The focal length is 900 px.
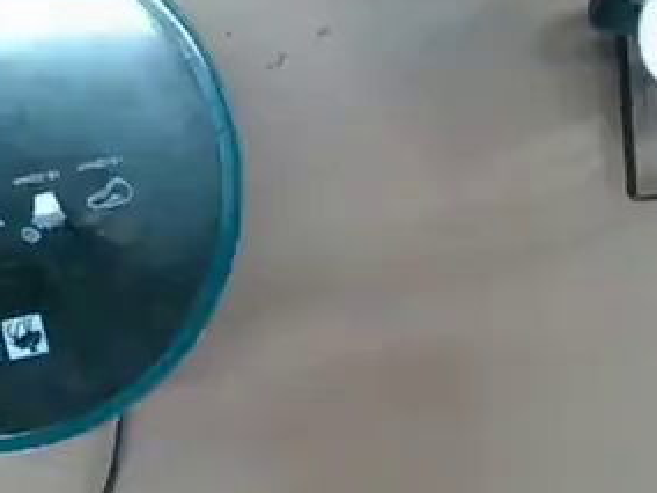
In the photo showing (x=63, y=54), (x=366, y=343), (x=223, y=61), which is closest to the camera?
(x=63, y=54)

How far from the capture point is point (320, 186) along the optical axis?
0.61 metres

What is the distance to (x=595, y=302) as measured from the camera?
0.64 meters

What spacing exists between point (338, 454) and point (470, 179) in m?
0.21

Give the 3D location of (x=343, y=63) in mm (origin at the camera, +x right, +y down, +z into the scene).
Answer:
(8, -120, 596)

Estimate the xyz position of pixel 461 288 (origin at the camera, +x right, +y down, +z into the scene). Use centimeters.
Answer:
(8.8, 2.9, 62.8)

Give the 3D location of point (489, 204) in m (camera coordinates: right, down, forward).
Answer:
(0.106, -0.028, 0.622)

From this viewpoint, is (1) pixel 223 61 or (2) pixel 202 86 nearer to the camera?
(2) pixel 202 86

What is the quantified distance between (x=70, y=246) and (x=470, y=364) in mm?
371

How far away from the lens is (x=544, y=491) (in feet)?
2.16

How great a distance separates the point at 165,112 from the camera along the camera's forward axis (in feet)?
1.09

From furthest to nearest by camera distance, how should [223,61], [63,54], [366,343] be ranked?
1. [366,343]
2. [223,61]
3. [63,54]

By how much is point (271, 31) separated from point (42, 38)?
0.925 feet

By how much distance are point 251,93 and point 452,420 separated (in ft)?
0.87

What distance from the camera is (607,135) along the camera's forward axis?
2.053 ft

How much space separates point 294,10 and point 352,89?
64mm

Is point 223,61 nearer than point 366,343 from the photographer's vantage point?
Yes

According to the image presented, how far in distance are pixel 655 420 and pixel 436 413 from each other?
0.508 feet

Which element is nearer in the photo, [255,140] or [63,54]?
[63,54]

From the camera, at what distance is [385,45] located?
598 millimetres

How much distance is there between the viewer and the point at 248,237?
1.981 ft

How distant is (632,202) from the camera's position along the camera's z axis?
0.64 m

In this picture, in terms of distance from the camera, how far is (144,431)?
2.014 feet
